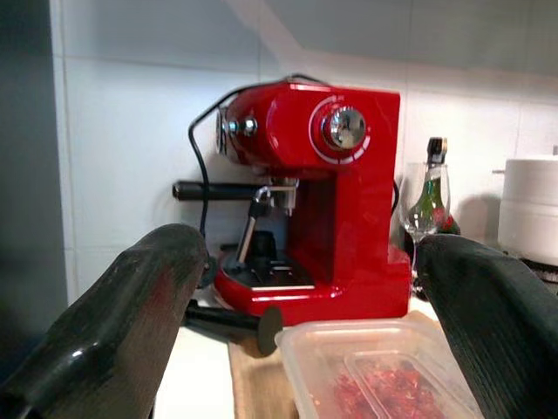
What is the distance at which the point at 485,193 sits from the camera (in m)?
0.763

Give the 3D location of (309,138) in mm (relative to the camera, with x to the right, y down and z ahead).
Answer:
(32, -79, 403)

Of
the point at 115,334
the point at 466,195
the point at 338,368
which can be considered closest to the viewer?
the point at 115,334

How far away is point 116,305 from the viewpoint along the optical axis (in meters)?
0.060

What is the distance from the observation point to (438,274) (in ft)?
0.291

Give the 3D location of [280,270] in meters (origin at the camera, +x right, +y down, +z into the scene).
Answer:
(-0.001, 0.089, 0.511)

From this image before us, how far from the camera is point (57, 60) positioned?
50.5 centimetres

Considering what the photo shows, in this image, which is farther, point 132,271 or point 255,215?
point 255,215

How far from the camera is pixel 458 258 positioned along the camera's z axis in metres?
0.082

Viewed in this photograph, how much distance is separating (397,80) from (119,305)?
0.711 meters

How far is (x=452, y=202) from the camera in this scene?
73.9 cm

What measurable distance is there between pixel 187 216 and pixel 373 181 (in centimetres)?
30.9

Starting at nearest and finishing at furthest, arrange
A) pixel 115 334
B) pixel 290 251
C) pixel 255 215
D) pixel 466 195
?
pixel 115 334
pixel 255 215
pixel 290 251
pixel 466 195

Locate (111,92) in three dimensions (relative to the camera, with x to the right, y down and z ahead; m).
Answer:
(-0.257, -0.174, 0.531)

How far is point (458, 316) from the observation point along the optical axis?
0.079 meters

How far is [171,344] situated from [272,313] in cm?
30.8

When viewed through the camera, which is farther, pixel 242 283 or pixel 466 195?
pixel 466 195

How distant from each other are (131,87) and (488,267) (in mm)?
574

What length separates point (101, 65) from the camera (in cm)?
52.3

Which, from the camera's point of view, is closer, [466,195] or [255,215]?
[255,215]

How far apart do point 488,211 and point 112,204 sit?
2.464 feet

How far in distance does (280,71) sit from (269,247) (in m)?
0.300

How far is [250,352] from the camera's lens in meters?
0.358
